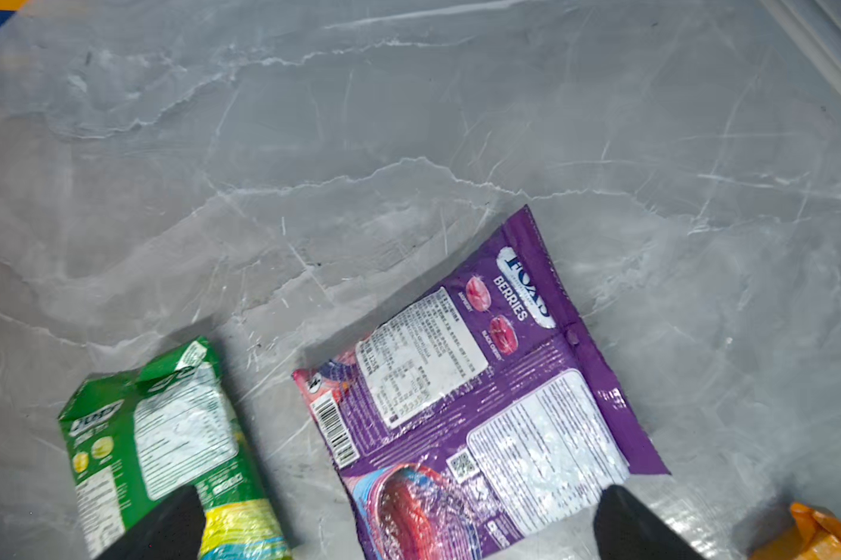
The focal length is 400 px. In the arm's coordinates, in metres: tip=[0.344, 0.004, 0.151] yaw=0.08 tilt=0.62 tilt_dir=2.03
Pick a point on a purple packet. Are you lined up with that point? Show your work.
Purple packet: pixel (476, 407)
Going straight down, the gripper lands at: (449, 408)
Gap right in the picture ≈ 0.013 m
Gap up in the picture ≈ 0.001 m
Picture right, in the arm's axes = (cos(yaw), sin(yaw)) = (cos(0.08), sin(0.08)) = (0.997, 0.080)
Picture up, in the arm's axes = (-sin(yaw), cos(yaw)) = (-0.080, 0.997)
Move = gap right × picture right + gap up × picture up = 0.013 × (0.997, 0.080) + 0.001 × (-0.080, 0.997) = (0.013, 0.002) m
New position = tip + move = (0.344, 0.004) + (0.013, 0.002) = (0.357, 0.006) m
Distance to move = √(0.013² + 0.002²) = 0.013 m
Lined up (within 0.02 m)? 0.013 < 0.02, so yes
